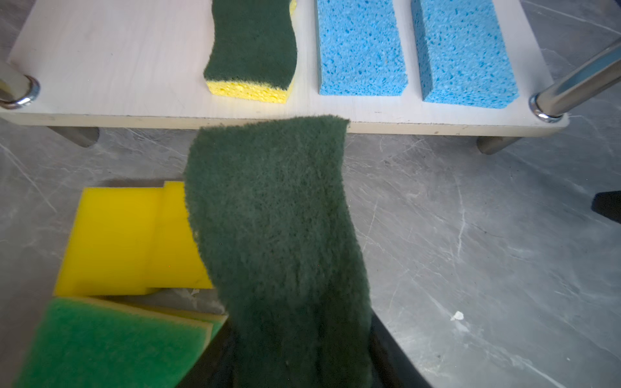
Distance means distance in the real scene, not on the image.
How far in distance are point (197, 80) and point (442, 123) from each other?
0.219 metres

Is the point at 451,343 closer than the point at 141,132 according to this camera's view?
Yes

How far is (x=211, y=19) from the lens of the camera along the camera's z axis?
8.35 inches

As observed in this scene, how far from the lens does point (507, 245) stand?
0.757 feet

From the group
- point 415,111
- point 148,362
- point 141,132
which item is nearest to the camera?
point 148,362

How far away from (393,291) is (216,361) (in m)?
0.191

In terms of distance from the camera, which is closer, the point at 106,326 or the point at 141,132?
the point at 106,326

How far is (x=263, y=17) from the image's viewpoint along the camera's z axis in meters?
0.181

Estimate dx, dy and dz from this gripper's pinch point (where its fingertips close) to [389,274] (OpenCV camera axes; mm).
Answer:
(86, 27, 121)

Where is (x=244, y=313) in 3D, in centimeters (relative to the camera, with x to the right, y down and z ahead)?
(-2.2, 4.3, 8.2)

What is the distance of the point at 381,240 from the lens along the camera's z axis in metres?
0.225

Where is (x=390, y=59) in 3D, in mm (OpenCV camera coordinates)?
(77, -108, 191)

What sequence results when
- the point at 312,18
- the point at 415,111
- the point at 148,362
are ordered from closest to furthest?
the point at 148,362, the point at 415,111, the point at 312,18

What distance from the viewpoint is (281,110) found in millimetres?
186

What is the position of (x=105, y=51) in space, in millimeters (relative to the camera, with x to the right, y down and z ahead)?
(-176, -116, 194)

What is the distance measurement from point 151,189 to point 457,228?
30.8cm

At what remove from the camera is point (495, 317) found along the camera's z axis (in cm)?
20.9

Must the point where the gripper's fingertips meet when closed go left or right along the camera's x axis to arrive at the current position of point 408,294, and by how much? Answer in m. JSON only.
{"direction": "right", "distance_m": 0.103}

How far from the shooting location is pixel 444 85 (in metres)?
0.184

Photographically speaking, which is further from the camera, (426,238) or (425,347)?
(426,238)

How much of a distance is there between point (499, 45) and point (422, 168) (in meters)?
0.122

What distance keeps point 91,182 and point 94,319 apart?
137 millimetres

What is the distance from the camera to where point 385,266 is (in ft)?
0.712

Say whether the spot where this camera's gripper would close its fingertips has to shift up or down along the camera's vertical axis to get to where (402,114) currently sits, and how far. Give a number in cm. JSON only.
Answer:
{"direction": "up", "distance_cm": 11.4}

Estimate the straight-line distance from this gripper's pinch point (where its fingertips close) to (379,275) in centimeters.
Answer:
14.5

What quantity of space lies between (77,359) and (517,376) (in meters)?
0.353

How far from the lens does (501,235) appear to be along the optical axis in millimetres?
234
